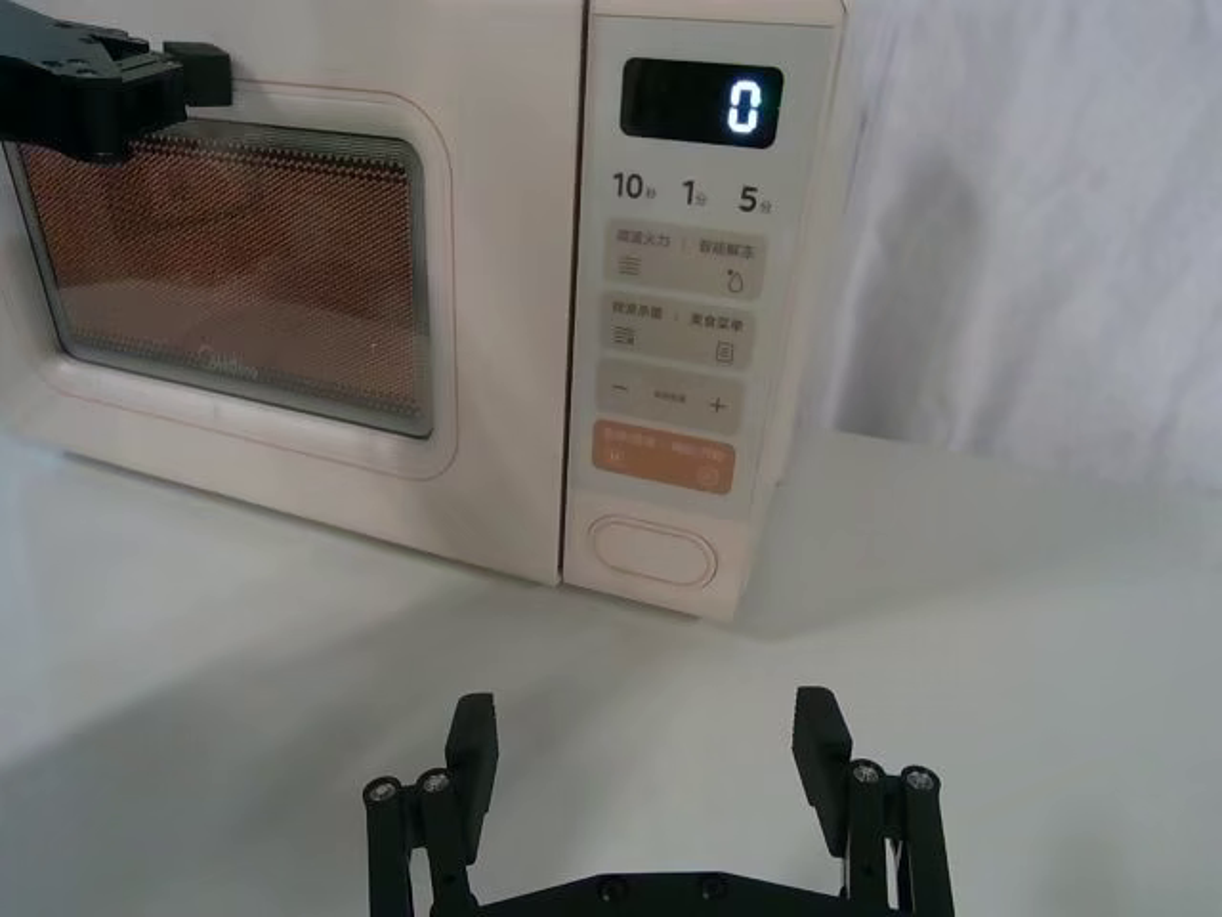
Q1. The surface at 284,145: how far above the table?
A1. It's 0.188 metres up.

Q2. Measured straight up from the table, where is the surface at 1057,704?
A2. Its height is 0.000 metres.

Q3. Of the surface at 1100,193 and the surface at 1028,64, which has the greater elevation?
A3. It's the surface at 1028,64.

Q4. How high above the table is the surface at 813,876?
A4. Its height is 0.000 metres.

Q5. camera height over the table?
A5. It's 0.231 metres up.

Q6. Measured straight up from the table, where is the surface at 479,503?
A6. Its height is 0.044 metres.

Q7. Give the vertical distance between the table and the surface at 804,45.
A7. Its height is 0.236 metres.

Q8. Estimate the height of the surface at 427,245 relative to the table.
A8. It's 0.157 metres up.

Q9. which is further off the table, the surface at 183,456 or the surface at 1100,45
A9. It's the surface at 1100,45.

